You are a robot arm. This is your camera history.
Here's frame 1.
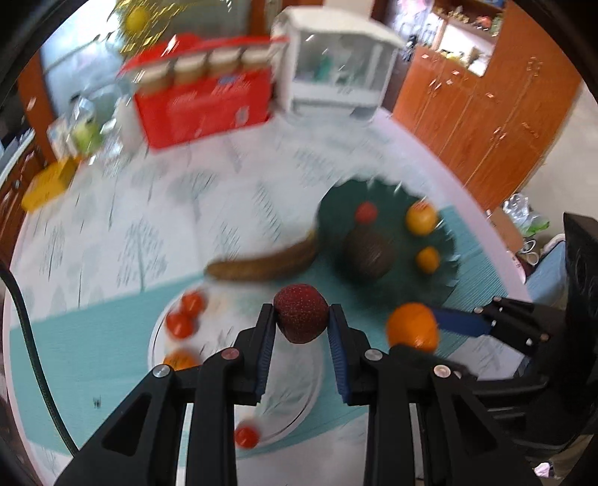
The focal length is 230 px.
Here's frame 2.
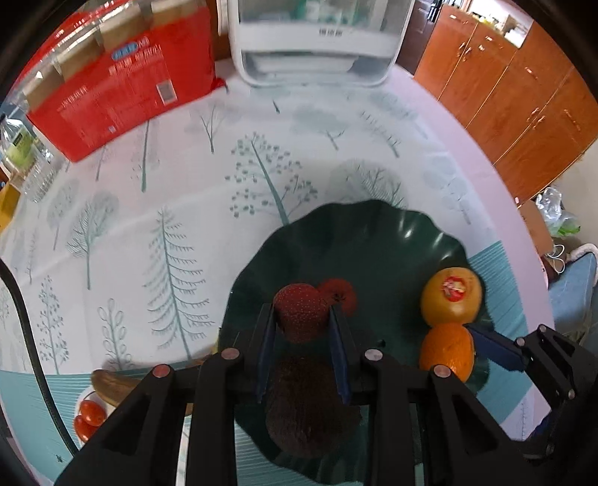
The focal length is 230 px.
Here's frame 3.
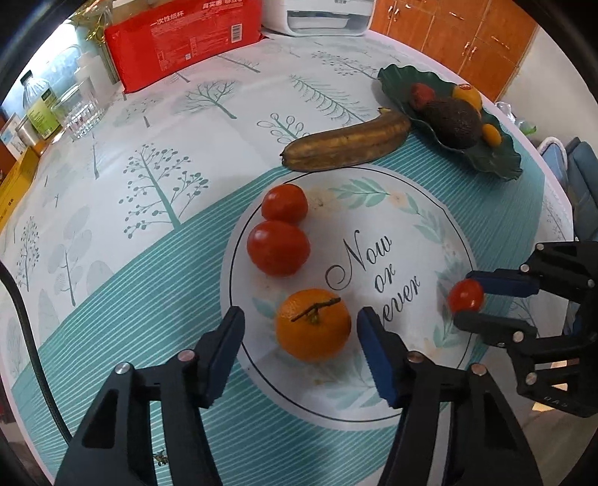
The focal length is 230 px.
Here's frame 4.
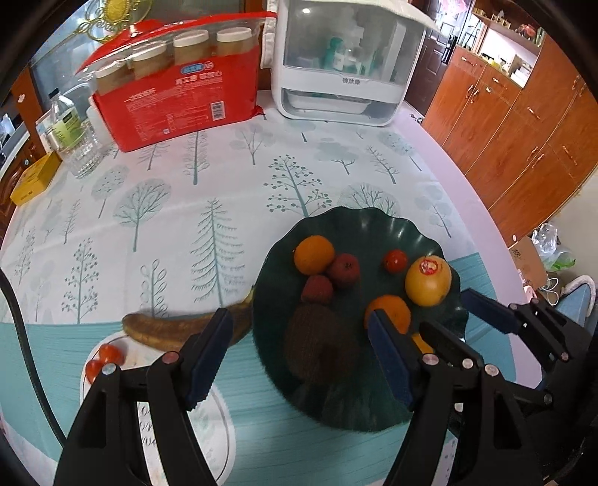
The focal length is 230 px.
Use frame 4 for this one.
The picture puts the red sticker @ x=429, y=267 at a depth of 21 centimetres.
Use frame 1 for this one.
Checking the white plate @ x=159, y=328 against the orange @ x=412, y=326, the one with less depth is the orange.
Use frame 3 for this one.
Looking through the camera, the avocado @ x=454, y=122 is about 16 centimetres away.
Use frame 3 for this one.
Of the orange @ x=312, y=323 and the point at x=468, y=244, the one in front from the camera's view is the orange @ x=312, y=323.
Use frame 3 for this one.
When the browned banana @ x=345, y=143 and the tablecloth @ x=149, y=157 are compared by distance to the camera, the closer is the browned banana.
